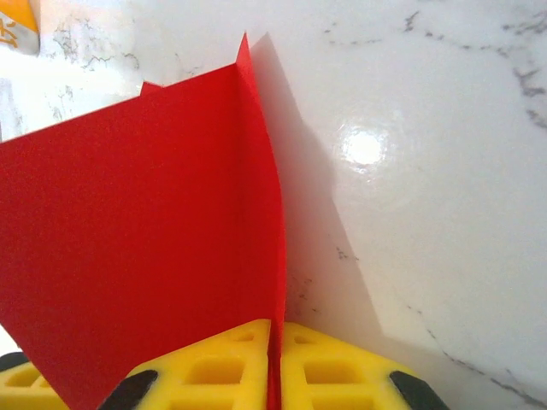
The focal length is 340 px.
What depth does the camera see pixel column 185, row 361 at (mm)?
67 millimetres.
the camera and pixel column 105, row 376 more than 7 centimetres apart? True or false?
True.
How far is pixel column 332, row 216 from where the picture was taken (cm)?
8.3 centimetres.
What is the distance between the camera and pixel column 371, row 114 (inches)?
2.9 inches.
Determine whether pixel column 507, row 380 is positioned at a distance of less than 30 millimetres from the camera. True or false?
False.
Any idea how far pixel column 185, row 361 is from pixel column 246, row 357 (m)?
0.012 metres.
